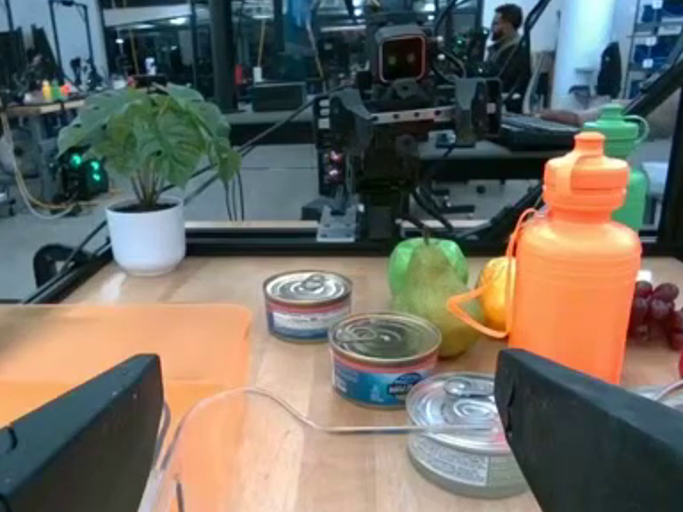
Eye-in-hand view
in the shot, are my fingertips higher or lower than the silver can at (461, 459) In the shot, the fingertips appear higher than the silver can at (461, 459).
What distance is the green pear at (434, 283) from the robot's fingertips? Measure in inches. Close to 15 in.
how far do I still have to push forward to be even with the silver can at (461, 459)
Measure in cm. Estimated 18 cm.
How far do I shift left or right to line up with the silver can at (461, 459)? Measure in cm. It comes to 10 cm right.
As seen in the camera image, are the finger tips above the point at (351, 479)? Yes.
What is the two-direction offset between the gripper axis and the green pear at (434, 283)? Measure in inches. Move 5 in right and 5 in down.
